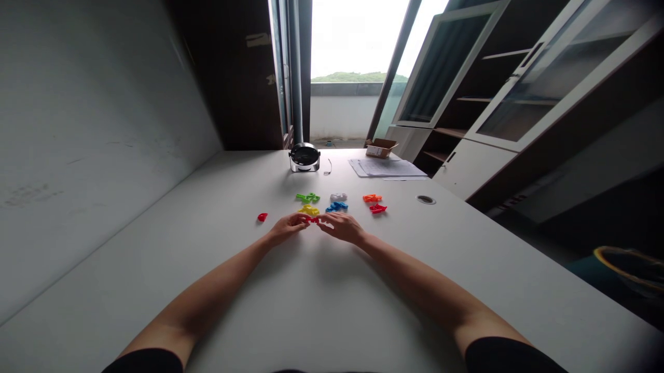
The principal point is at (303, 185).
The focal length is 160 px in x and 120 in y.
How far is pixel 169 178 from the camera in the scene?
0.71 meters

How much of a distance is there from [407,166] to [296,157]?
2.052 ft

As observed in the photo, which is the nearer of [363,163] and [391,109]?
[363,163]

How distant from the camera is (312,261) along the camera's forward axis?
41.9 centimetres

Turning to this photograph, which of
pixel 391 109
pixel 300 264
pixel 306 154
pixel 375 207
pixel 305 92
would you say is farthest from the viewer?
pixel 391 109

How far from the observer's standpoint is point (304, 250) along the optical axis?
44.7 cm

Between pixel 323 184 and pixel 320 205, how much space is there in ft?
0.58

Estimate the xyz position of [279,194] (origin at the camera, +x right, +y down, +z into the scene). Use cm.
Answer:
(-10.4, 5.2, 71.2)

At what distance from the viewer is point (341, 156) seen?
1.04 metres

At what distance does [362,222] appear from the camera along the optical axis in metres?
0.52

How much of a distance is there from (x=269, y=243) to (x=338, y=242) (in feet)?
0.63

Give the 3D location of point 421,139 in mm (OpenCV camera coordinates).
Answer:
(1336, -686, 1819)

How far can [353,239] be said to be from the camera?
1.364 feet

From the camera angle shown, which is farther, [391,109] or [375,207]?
[391,109]

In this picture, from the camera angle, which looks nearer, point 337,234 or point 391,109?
point 337,234

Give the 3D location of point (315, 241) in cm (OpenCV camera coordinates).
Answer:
(3.7, 21.6, 46.8)

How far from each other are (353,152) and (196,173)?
0.96 m

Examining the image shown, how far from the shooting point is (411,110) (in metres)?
1.76

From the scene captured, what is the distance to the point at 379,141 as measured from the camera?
1009mm

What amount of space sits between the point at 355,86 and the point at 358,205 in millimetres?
2895

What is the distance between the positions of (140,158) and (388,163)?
112.5 cm

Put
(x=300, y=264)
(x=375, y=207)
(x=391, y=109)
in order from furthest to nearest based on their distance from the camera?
(x=391, y=109)
(x=375, y=207)
(x=300, y=264)

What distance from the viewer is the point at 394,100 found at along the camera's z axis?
74.57 inches
